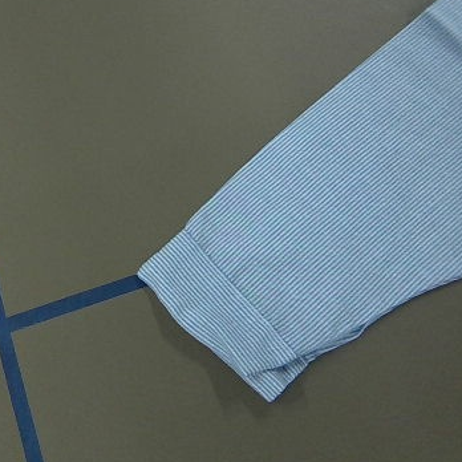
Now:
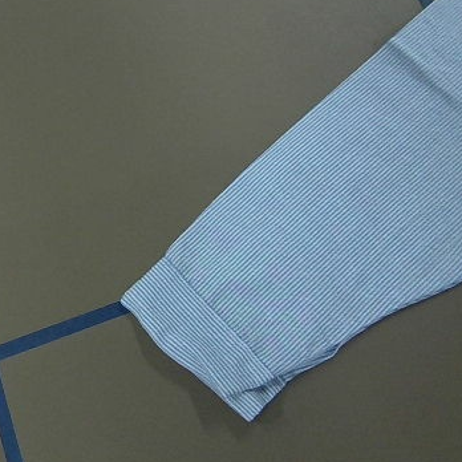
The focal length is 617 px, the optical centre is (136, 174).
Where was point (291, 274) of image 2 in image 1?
[317, 250]
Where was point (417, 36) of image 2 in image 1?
[454, 7]
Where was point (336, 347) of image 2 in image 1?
[362, 327]
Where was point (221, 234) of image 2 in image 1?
[244, 207]
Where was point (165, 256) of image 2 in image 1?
[185, 229]
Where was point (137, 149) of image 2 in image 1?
[159, 117]
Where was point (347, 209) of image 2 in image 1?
[376, 185]
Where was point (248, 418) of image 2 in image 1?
[269, 398]
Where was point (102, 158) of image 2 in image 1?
[122, 125]
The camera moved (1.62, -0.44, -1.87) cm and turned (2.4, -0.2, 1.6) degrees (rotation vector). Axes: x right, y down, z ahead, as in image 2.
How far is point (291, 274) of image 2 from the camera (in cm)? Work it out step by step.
Match in image 1: (317, 250)
Lens distortion: small
Without the rotation = (317, 250) rotated by (-2.4, 0.2, -1.6) degrees = (323, 271)
Shift in x = 323 - 291 = 32 px
Pixels from centre = 323 - 136 = 187 px
Depth = (focal length * move right - pixels from centre * move ahead) / shift = (617 * 1.62 - 187 * (-1.87)) / 32 = (999.54 - (-349.69)) / 32 = 1349.23 / 32 = 42.2 cm
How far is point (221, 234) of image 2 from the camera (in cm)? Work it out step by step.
Match in image 1: (244, 207)
Lens distortion: small
Without the rotation = (244, 207) rotated by (-2.4, 0.2, -1.6) degrees = (248, 230)
Shift in x = 248 - 221 = 27 px
Pixels from centre = 248 - 136 = 112 px
Depth = (focal length * move right - pixels from centre * move ahead) / shift = (617 * 1.62 - 112 * (-1.87)) / 27 = (999.54 - (-209.44)) / 27 = 1208.98 / 27 = 44.8 cm
